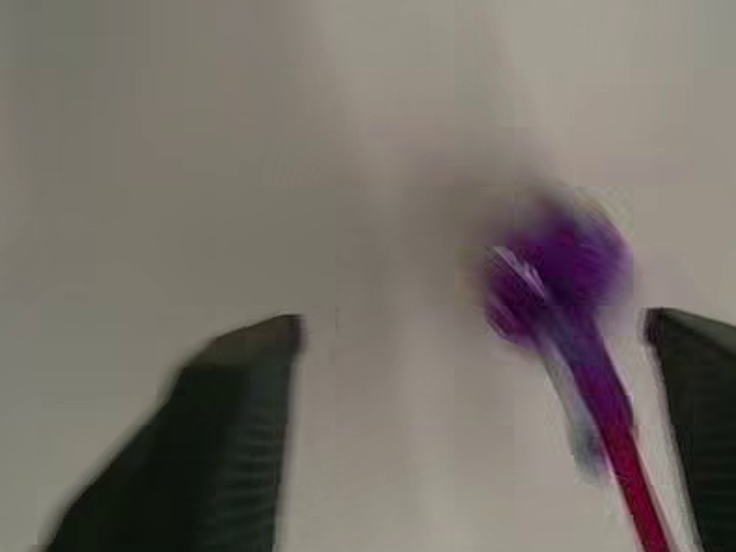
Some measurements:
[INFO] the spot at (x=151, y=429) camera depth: 7.2 centimetres
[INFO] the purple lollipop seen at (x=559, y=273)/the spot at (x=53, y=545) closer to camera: The spot at (x=53, y=545)
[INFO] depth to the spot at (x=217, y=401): 7.5 centimetres
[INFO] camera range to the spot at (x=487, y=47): 12.9 centimetres
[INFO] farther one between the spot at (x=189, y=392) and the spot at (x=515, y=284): The spot at (x=515, y=284)
